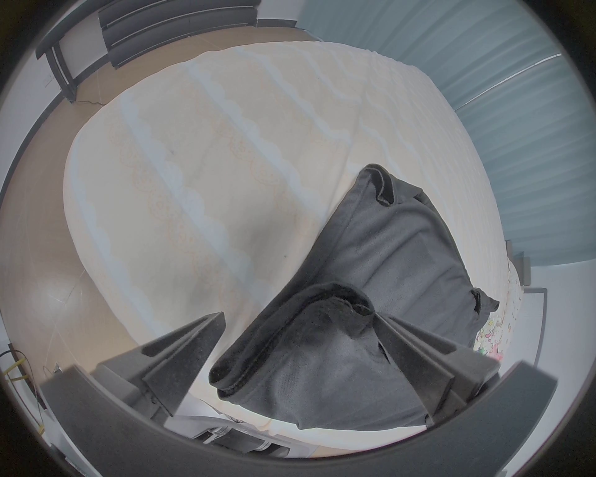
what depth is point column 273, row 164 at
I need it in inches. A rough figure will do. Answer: 5 inches.
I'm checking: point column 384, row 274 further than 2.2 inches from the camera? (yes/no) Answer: Yes.
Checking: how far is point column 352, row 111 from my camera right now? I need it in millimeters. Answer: 175 millimeters.
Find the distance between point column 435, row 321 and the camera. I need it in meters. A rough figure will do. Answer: 0.17 meters.
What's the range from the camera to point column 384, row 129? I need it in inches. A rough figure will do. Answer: 8 inches.
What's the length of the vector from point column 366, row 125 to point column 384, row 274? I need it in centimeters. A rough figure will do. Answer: 19 centimeters.
